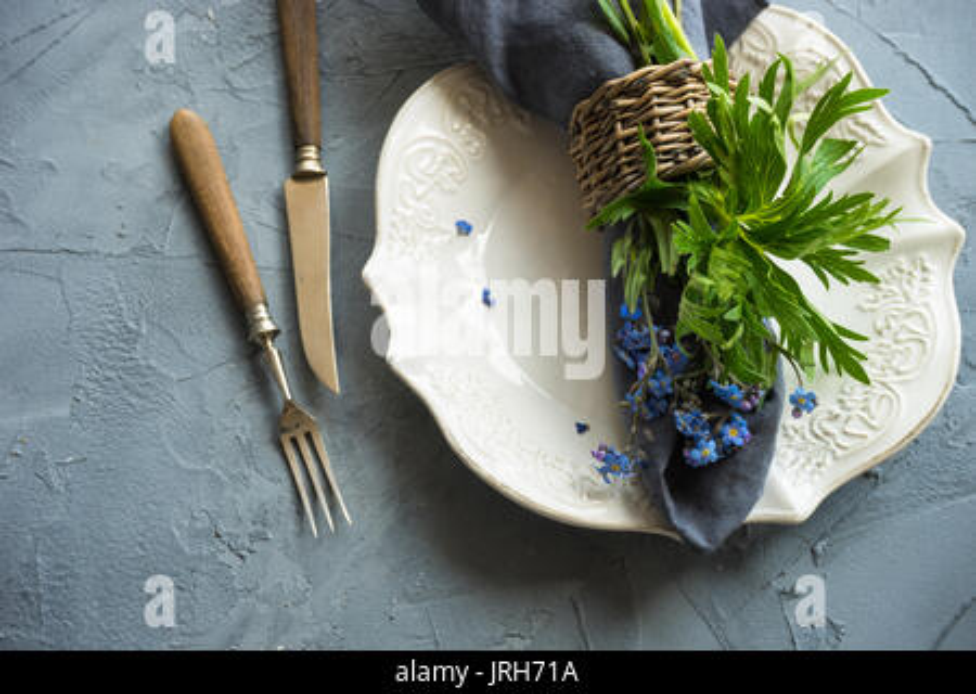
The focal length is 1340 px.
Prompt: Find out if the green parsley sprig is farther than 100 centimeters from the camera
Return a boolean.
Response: False

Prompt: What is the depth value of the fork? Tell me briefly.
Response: The depth is 58.6 centimeters.

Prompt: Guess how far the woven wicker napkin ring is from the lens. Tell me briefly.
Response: Approximately 54.6 centimeters.

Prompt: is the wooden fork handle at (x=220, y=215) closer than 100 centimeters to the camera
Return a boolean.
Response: True

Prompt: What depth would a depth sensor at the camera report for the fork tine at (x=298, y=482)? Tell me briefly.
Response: It's about 58.2 centimeters away.

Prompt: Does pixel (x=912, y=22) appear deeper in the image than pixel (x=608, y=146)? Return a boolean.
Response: True

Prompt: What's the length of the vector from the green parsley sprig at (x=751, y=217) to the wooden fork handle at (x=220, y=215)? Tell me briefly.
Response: That's roughly 23.2 centimeters.

